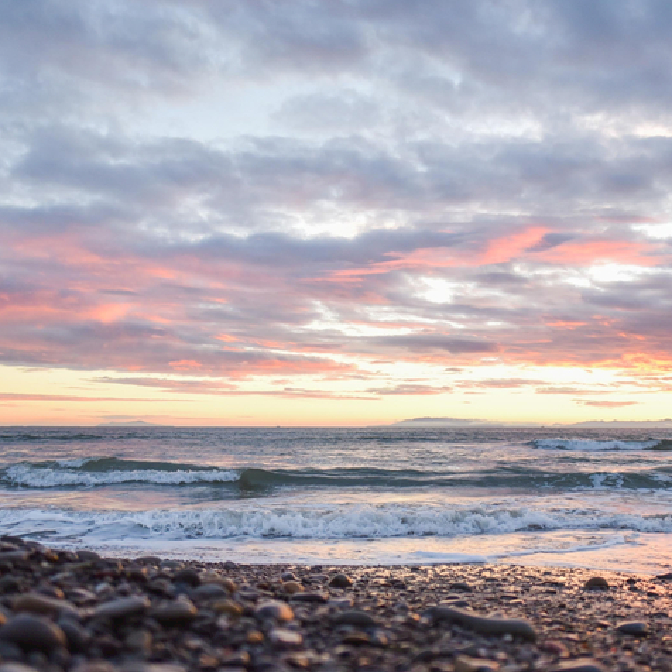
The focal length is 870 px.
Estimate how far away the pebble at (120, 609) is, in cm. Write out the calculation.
Opposite edges: (91, 614), (149, 603)
Real size: about 6.2 cm
Apparent size = sqrt((149 - 91)^2 + (614 - 603)^2) = 59 px
Distance from the camera = focal length * real size / apparent size = 870 * 6.2 / 59 = 91.4 cm
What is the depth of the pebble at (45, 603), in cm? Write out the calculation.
Opposite edges: (12, 599), (78, 611)
Real size: about 6.7 cm
Apparent size = sqrt((78 - 12)^2 + (611 - 599)^2) = 67 px
Distance from the camera = focal length * real size / apparent size = 870 * 6.7 / 67 = 87.0 cm
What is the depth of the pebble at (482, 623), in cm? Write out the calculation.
Opposite edges: (426, 613), (536, 633)
Real size: about 14.5 cm
Apparent size = sqrt((536 - 426)^2 + (633 - 613)^2) = 112 px
Distance from the camera = focal length * real size / apparent size = 870 * 14.5 / 112 = 112.6 cm
